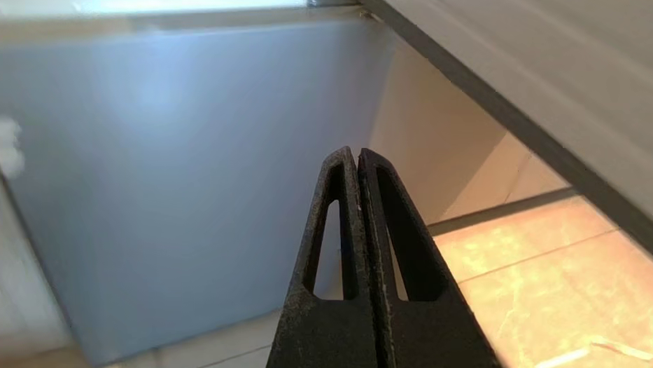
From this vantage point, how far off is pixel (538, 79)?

Roughly 432 mm from the viewpoint.

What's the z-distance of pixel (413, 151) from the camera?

Roughly 1113 mm.

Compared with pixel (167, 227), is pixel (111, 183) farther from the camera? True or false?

false

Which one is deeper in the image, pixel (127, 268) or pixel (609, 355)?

Probably pixel (609, 355).

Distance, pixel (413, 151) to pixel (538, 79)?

682 mm or so.

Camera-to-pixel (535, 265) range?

1442 mm or so.

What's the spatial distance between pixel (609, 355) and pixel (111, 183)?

About 1343 mm.

